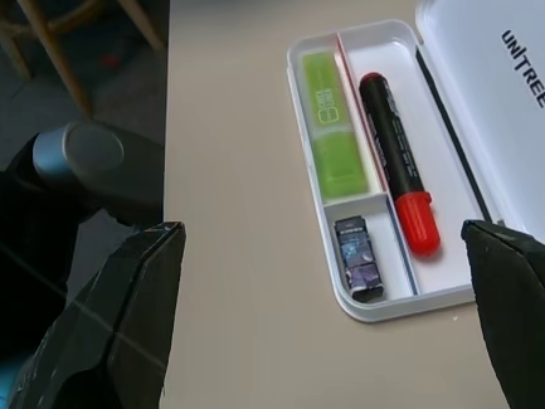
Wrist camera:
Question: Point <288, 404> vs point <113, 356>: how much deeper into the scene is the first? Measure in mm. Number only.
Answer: 150

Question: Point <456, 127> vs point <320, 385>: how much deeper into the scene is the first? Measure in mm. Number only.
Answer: 48

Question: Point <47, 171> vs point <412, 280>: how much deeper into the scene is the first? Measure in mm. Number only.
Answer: 226

